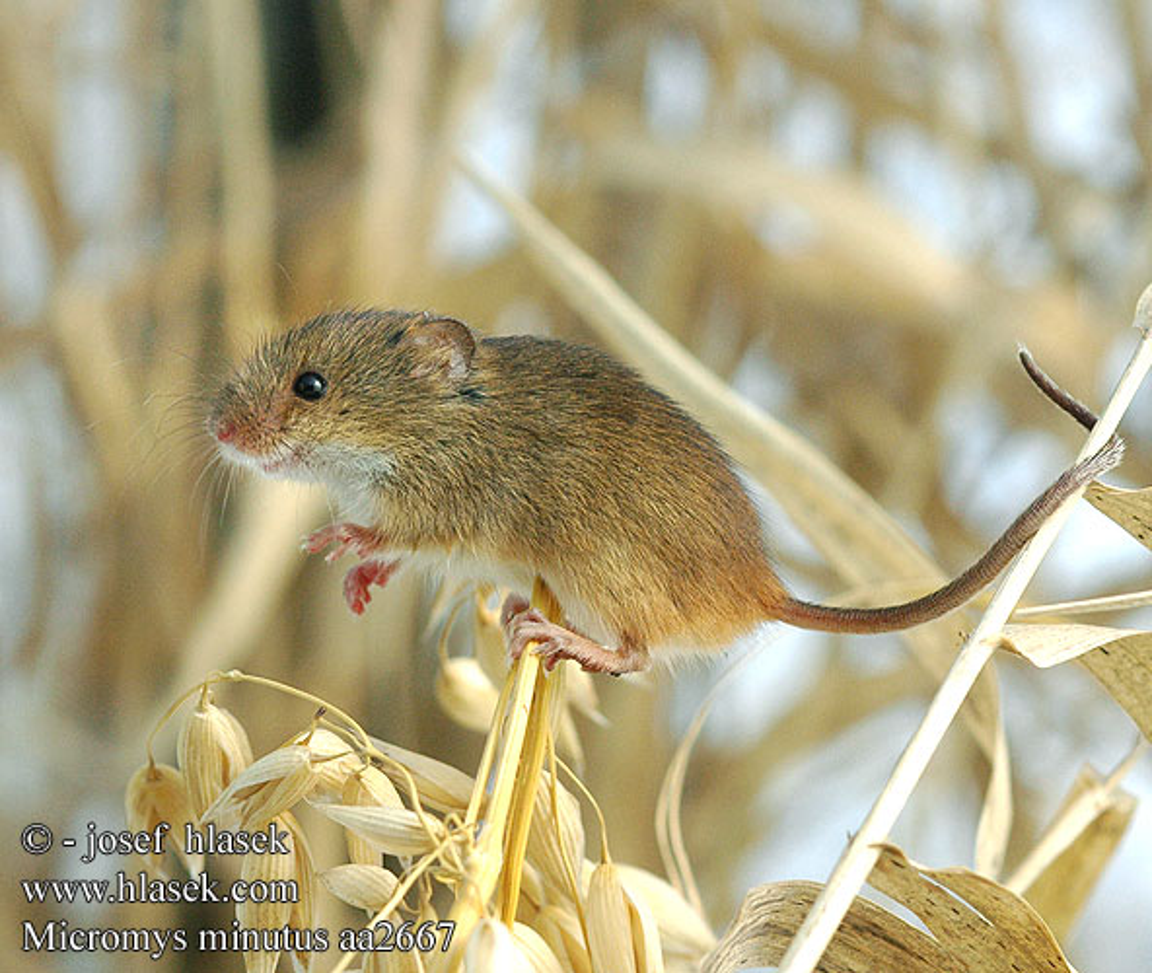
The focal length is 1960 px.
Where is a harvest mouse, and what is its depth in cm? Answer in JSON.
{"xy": [543, 481], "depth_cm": 20.4}
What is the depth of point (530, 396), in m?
0.211
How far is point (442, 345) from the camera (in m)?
0.219
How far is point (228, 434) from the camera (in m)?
0.218
